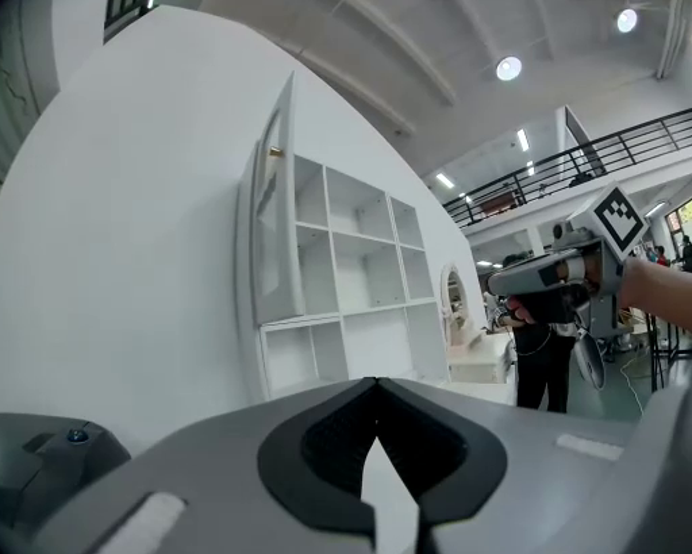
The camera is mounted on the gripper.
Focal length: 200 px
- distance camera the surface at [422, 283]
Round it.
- 115cm from the camera.
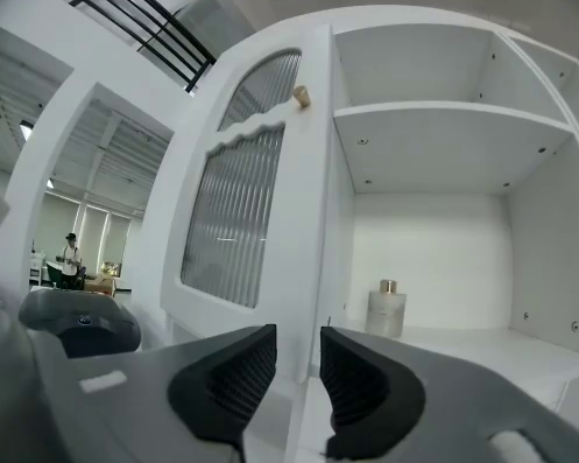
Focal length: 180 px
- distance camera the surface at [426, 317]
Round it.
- 27cm from the camera.
